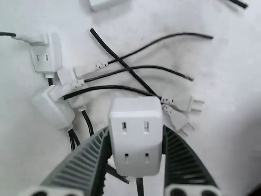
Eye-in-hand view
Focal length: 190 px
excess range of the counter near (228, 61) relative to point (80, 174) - 13 cm
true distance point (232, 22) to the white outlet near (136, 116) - 17 cm
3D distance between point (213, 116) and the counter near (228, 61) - 7 cm
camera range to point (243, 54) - 21 cm
